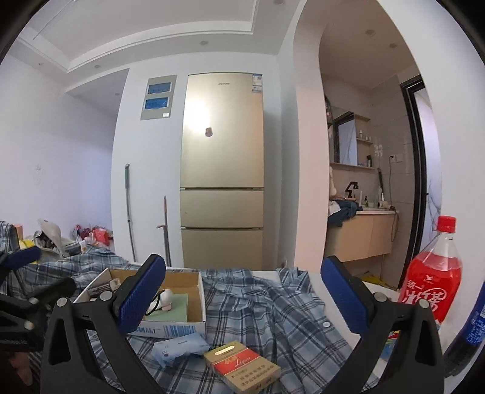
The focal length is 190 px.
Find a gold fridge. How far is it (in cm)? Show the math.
Location: (223, 200)
Endpoints: (181, 170), (263, 171)
Apparent size = sqrt((263 - 181)^2 + (171 - 170)^2) = 82 px
True size ≈ 51.1 cm
Depth = focal length * true size / apparent size = 190 * 51.1 / 82 = 118.4 cm
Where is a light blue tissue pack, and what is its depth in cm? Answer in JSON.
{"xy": [179, 348], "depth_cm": 17.5}
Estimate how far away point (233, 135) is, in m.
1.106
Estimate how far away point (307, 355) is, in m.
0.172
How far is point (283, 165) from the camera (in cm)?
161.3
